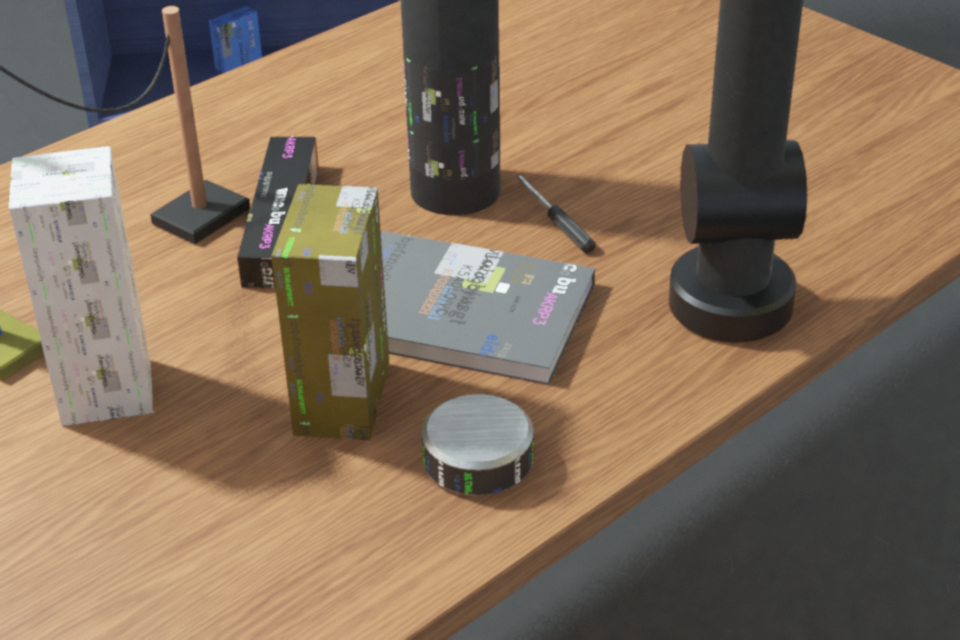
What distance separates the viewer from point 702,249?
1308 millimetres

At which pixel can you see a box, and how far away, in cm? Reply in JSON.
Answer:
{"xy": [274, 204], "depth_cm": 143.6}

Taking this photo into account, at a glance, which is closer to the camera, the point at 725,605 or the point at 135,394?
the point at 135,394

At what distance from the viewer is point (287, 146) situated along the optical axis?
1517mm

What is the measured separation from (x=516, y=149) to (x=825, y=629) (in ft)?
2.77

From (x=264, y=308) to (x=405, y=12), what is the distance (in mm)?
289

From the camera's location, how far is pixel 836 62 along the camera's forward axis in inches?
67.03

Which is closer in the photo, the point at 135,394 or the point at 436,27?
the point at 135,394

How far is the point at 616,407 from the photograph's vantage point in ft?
4.12

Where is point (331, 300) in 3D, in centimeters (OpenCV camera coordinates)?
(-10.9, -1.4, 114.5)

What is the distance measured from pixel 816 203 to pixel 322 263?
56.7 cm

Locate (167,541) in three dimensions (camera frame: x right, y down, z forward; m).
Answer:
(-0.229, 0.163, 1.144)

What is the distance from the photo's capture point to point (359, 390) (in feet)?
3.92

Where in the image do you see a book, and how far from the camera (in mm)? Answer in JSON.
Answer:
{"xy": [480, 306], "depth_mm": 1333}

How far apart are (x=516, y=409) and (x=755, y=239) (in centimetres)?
25.1

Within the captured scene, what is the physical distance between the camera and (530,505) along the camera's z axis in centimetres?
116.7

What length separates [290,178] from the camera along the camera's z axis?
1471mm

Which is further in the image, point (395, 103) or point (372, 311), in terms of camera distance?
point (395, 103)

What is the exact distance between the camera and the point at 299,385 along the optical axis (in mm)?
1200
